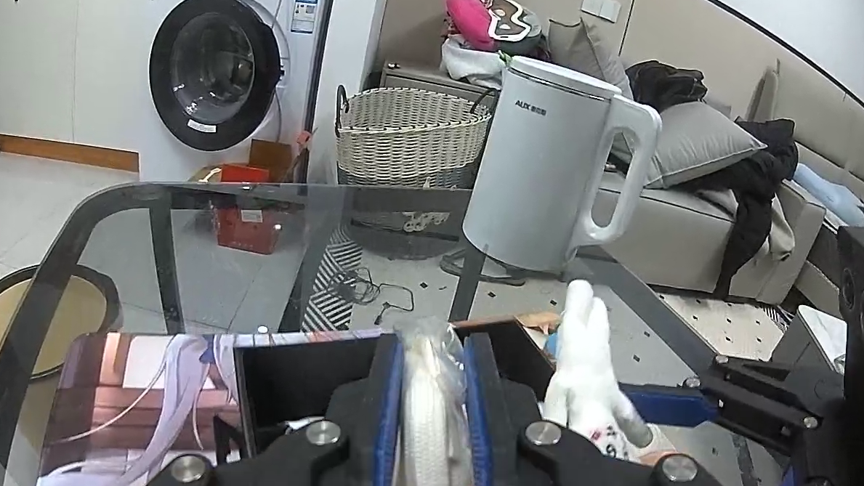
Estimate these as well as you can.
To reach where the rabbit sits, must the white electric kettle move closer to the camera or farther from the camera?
closer

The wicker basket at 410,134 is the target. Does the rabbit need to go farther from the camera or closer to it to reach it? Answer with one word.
farther

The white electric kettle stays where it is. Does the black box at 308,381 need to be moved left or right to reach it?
right

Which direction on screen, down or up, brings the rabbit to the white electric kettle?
up

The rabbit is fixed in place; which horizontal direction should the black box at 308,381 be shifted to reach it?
right

